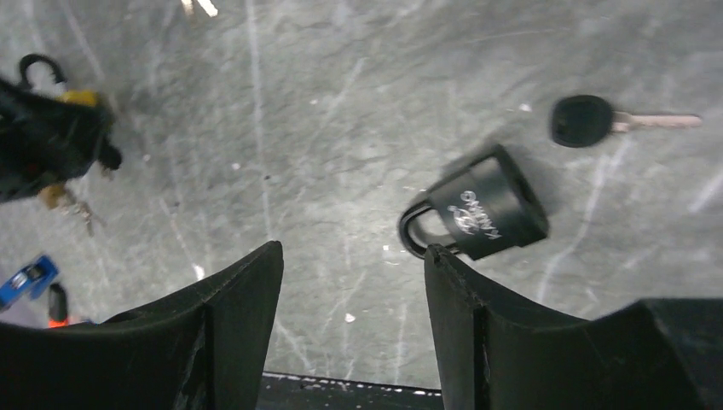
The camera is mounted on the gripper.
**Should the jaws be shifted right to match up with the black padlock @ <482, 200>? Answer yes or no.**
Yes.

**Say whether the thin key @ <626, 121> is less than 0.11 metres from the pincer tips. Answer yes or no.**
No.

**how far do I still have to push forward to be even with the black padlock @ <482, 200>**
Looks like 5.1 centimetres.

